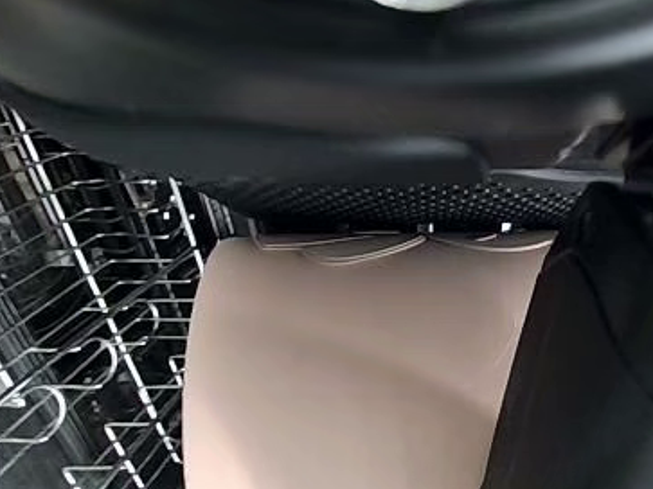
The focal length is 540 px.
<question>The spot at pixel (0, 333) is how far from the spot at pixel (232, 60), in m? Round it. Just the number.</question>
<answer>0.49</answer>
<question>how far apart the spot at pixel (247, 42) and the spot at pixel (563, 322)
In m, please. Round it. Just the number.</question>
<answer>0.05</answer>
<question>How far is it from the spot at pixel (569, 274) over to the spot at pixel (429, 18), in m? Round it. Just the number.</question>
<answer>0.04</answer>
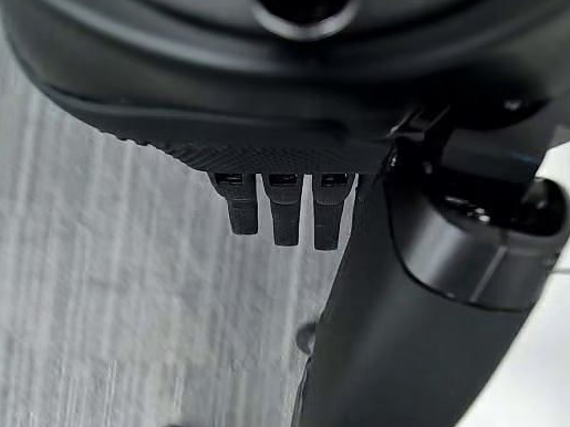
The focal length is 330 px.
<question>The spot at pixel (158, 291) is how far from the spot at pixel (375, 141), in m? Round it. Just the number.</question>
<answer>0.60</answer>
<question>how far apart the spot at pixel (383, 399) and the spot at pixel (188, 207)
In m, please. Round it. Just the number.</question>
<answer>0.57</answer>
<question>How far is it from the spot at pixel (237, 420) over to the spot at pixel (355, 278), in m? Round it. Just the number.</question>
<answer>0.64</answer>
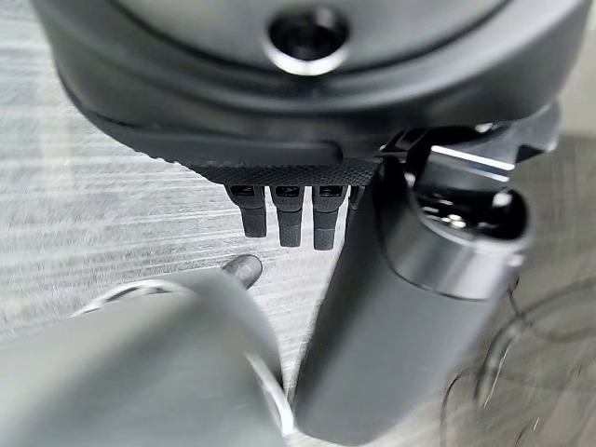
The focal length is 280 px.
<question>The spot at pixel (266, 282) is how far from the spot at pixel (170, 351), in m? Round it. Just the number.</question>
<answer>0.52</answer>
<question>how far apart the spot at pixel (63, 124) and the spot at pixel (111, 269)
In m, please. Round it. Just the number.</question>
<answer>0.26</answer>
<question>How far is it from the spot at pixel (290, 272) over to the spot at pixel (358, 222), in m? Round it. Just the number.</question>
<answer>0.59</answer>
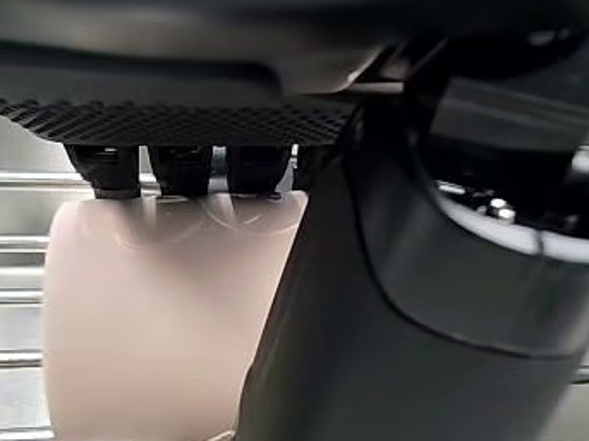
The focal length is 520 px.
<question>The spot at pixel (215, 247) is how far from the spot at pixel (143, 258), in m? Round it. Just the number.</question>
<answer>0.02</answer>
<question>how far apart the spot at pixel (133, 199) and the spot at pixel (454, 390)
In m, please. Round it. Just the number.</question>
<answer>0.09</answer>
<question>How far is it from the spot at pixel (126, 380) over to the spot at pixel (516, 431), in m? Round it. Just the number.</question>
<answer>0.08</answer>
